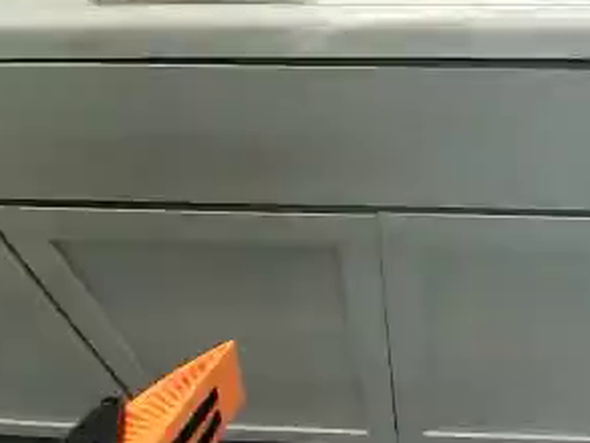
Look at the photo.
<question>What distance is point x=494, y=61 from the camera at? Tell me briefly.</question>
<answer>About 15.3 inches from the camera.</answer>
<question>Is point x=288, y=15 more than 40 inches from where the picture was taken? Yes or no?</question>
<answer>no</answer>
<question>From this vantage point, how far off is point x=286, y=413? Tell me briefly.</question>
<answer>Point x=286, y=413 sits about 35.2 inches away.</answer>
